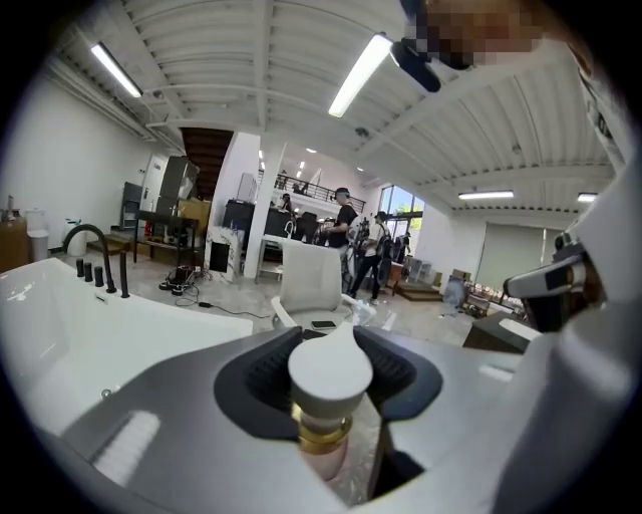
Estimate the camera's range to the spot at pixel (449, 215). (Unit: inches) about 154.7 in
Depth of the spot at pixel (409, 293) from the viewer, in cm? about 343.4 cm
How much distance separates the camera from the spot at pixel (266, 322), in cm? about 138.9 cm
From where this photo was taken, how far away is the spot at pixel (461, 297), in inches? about 121.4 in
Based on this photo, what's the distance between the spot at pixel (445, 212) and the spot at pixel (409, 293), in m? about 2.816 m
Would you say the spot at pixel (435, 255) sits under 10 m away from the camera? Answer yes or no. yes
